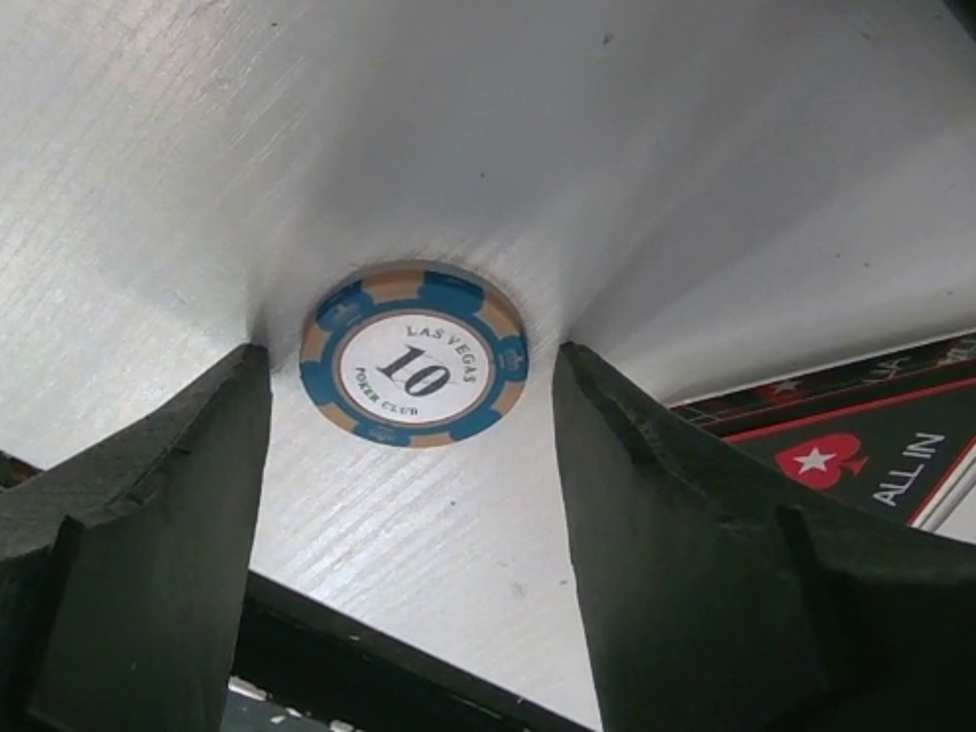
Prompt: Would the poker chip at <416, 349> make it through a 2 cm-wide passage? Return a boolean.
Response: False

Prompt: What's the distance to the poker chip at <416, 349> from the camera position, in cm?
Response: 14.6

